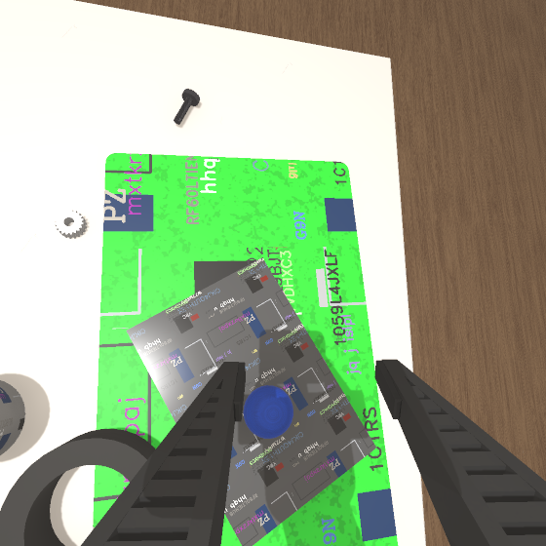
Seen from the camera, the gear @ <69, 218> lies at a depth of 35.7 centimeters.
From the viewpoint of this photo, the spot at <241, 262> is 38.5 centimeters away.
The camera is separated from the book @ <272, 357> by 35.6 centimeters.
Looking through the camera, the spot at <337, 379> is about 37.5 centimeters away.
